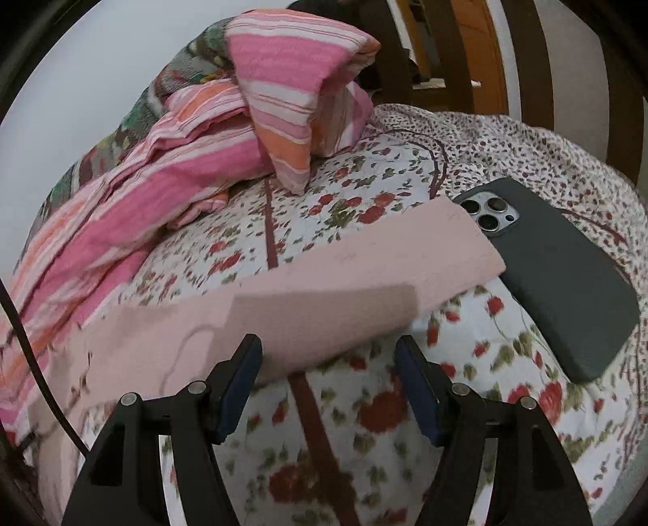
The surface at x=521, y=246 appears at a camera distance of 11.4 centimetres.
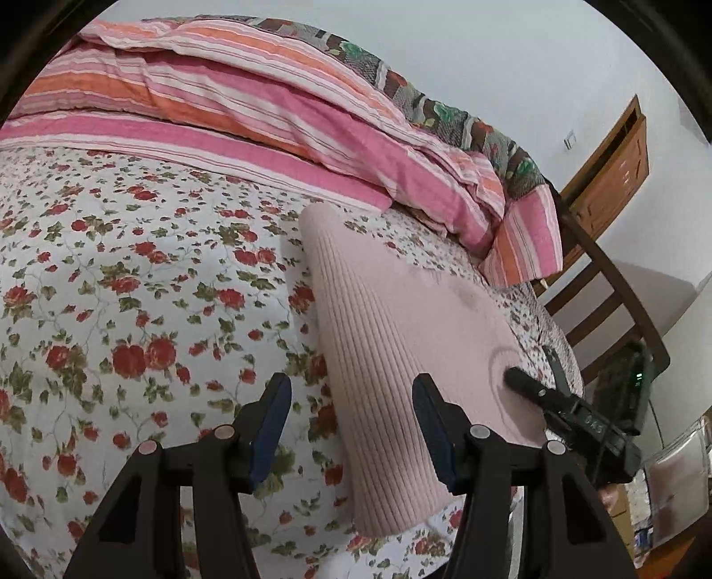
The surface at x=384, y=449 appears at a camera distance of 13.2 centimetres.
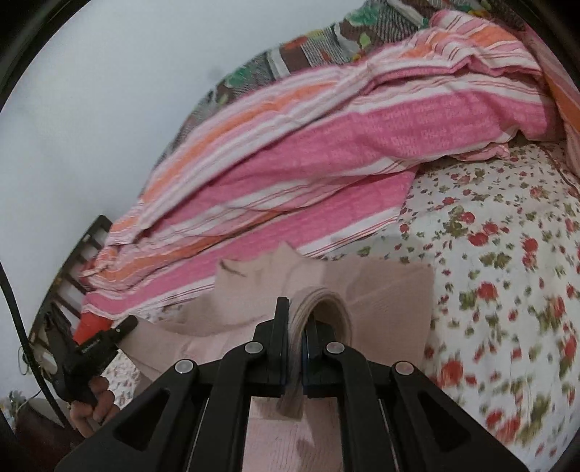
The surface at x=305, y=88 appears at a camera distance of 26.7 centimetres.
